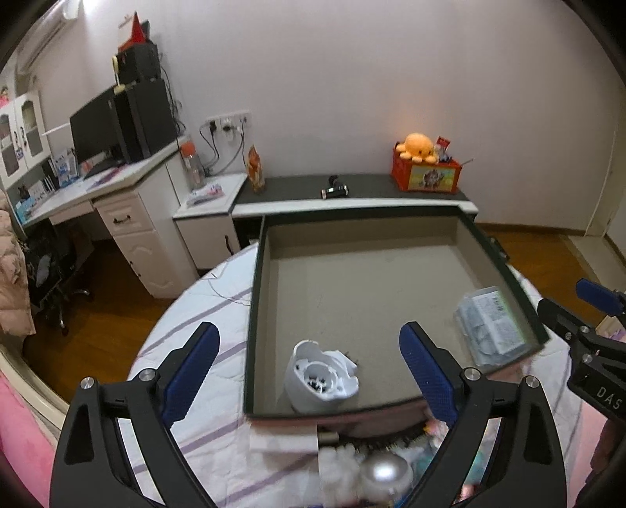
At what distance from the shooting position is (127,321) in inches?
41.95

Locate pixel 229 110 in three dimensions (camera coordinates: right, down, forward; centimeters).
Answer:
(-38.9, -73.9, 99.9)

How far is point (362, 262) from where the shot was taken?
29.7 cm

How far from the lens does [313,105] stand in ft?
3.26

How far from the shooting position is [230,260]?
0.32 m

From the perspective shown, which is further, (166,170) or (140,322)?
(140,322)

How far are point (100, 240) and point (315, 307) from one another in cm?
236.5

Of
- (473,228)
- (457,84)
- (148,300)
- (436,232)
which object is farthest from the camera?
(148,300)

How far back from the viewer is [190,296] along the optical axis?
277mm

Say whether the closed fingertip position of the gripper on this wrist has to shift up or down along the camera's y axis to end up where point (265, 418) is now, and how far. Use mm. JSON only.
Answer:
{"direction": "down", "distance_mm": 71}

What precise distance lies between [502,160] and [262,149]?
1490mm

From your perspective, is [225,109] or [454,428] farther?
[225,109]

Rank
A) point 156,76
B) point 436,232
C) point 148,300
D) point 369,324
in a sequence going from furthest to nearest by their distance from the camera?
point 148,300
point 156,76
point 436,232
point 369,324

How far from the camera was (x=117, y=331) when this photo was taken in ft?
3.31

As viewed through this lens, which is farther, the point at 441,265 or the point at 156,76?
the point at 156,76

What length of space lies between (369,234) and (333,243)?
49 mm

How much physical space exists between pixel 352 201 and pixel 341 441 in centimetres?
95.3

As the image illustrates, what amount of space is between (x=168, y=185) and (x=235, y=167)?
1.297 ft

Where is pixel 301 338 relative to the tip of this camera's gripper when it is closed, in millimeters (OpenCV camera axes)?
(-6, 44, 94)

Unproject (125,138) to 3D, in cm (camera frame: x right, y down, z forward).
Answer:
(-80.6, -52.7, 74.3)

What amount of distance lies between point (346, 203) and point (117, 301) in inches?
58.43

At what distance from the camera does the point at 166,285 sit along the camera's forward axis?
3.600 feet

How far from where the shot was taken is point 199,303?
0.27m

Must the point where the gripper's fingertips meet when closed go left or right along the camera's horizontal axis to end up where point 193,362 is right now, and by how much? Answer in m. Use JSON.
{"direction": "left", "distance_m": 0.043}

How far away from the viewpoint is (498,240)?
4.380ft

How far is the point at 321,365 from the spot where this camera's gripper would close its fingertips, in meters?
0.06

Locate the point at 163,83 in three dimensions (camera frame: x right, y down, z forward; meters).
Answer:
(-0.702, -0.849, 0.785)
